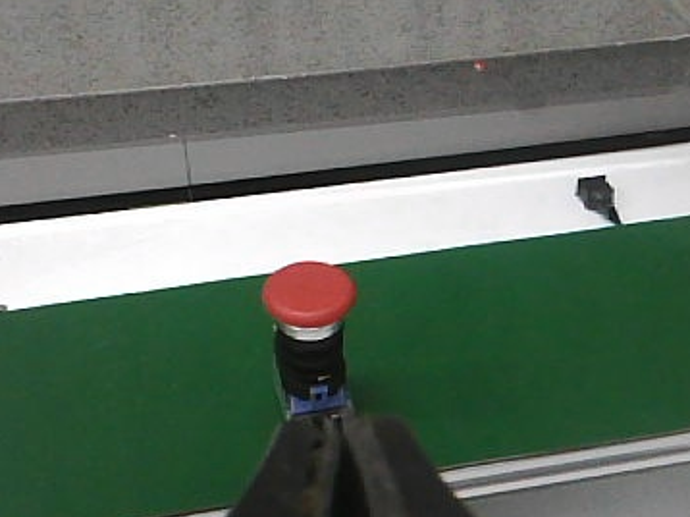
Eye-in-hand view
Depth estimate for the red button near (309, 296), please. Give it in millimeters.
381 mm.

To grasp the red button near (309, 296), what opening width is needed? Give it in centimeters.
4 cm.

